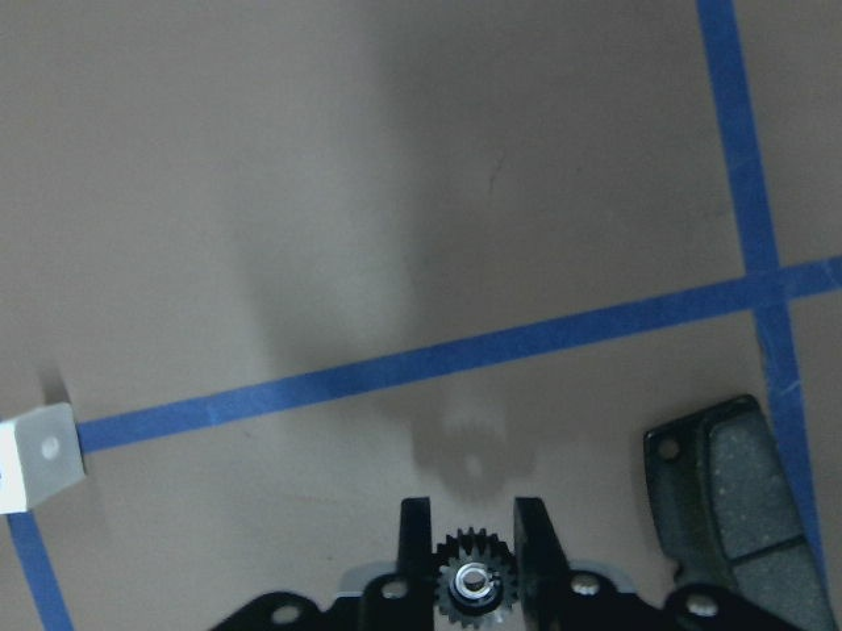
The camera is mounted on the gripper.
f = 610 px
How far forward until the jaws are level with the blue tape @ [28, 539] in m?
approximately 0.033 m
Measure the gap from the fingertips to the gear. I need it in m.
approximately 0.013 m
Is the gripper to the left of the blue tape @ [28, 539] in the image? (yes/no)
no
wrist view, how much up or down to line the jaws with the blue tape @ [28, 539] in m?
0.018 m down
